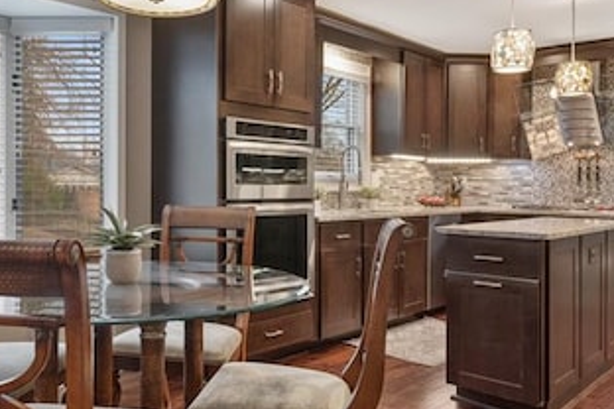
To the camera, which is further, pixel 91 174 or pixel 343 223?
pixel 343 223

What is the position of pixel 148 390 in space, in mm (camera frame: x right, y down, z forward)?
(-514, 598, 1935)

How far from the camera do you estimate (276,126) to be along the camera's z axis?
3802 mm

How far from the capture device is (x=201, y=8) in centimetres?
220

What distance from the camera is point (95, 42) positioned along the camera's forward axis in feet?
11.7

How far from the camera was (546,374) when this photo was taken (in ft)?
9.54

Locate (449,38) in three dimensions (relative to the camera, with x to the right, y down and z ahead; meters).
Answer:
(1.27, -1.49, 5.51)

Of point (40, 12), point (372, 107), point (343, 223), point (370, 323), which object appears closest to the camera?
point (370, 323)

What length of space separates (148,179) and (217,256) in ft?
2.38

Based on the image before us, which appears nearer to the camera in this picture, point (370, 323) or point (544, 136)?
point (370, 323)

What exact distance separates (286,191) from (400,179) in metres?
2.33

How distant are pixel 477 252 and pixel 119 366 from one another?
181cm

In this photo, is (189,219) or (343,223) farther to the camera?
(343,223)

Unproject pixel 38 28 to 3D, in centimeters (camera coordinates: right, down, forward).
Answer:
(-157, -103, 347)

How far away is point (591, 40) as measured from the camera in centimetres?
557

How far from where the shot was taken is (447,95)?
5981 mm

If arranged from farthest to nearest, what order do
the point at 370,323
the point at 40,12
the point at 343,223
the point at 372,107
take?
the point at 372,107
the point at 343,223
the point at 40,12
the point at 370,323

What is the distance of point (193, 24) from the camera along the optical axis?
11.4ft

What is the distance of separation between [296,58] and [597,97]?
10.4 ft

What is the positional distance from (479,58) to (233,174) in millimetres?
3551

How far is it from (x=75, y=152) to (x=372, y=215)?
210cm

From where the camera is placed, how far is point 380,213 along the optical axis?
180 inches

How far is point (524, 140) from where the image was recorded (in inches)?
236
